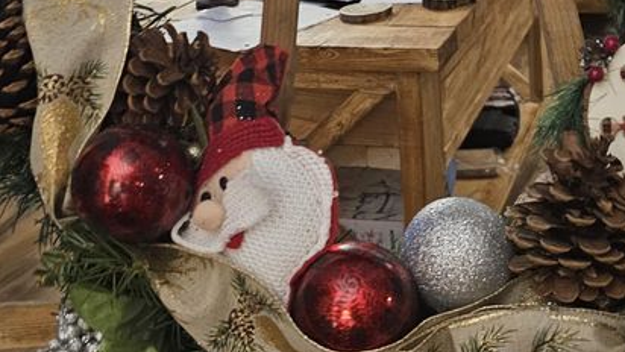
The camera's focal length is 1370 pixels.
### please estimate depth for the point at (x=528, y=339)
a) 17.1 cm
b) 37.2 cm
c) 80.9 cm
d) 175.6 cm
c) 80.9 cm

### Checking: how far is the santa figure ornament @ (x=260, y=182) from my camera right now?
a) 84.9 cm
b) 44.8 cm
a) 84.9 cm

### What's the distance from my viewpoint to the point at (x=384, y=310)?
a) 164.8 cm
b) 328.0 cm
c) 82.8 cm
c) 82.8 cm

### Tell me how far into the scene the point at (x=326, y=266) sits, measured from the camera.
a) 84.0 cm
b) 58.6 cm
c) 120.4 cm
a) 84.0 cm

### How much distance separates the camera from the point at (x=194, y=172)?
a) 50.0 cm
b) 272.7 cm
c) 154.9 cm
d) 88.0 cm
d) 88.0 cm

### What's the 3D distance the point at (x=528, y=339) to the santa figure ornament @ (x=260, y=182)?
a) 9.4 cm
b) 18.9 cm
b) 18.9 cm

